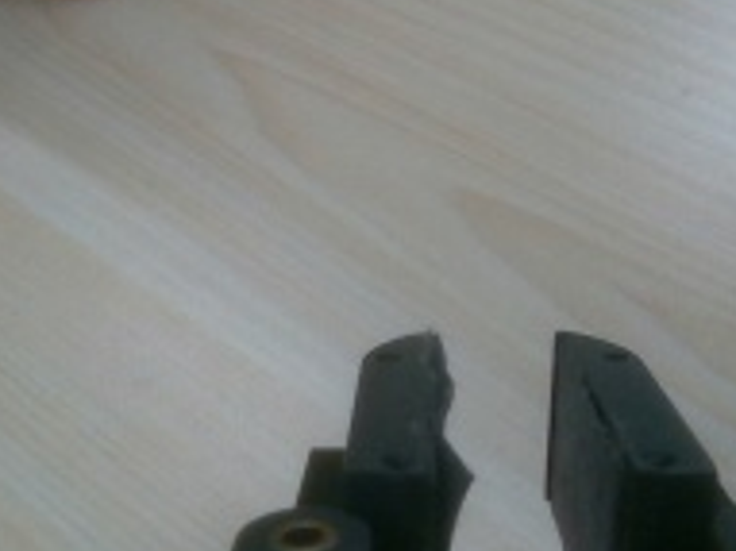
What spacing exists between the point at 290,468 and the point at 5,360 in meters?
0.068

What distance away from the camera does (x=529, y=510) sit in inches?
5.94

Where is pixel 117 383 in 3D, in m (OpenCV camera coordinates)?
(-0.051, 0.023, 0.174)

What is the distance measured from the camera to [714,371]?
0.164 metres

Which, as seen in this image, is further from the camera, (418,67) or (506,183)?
(418,67)

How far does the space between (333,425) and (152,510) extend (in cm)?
3.8

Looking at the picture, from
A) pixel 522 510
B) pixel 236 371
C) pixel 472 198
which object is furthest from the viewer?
pixel 472 198

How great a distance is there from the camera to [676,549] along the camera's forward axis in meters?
0.072

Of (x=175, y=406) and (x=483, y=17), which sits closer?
(x=175, y=406)

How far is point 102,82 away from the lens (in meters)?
0.229

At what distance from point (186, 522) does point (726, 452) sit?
0.103 meters

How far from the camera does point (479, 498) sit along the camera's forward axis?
15.3cm

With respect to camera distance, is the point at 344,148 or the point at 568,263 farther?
the point at 344,148

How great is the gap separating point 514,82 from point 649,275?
0.214 feet

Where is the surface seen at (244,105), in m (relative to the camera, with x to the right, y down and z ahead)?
(-0.031, -0.042, 0.218)

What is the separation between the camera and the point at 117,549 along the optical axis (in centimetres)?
15.4

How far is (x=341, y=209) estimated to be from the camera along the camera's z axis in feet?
0.644

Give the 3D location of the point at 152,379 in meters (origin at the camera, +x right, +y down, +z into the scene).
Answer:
(-0.044, 0.022, 0.174)

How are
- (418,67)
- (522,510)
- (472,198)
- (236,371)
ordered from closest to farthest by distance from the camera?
(522,510), (236,371), (472,198), (418,67)

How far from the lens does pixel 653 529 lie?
7.2 centimetres

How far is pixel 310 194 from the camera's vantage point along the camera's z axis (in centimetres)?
20.0

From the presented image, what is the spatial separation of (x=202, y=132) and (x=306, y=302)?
59 millimetres

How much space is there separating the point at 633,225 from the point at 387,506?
130mm
